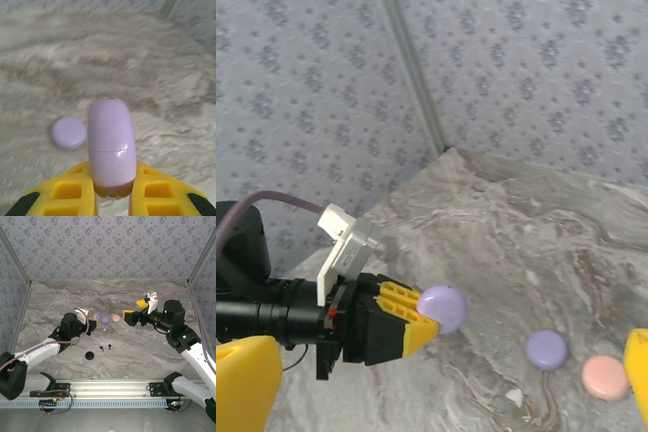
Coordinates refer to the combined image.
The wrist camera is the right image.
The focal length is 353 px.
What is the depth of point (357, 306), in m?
0.30
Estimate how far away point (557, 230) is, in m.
0.60
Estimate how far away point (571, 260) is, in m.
0.54
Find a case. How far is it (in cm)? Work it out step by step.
Position in the image: (443, 309)
Endpoints: (428, 288), (461, 325)
Apparent size = √((461 − 428)² + (325 − 288)²) = 50 px
True size ≈ 4.7 cm
Depth = focal length × true size ÷ apparent size = 353 × 4.7 ÷ 50 = 33.2 cm
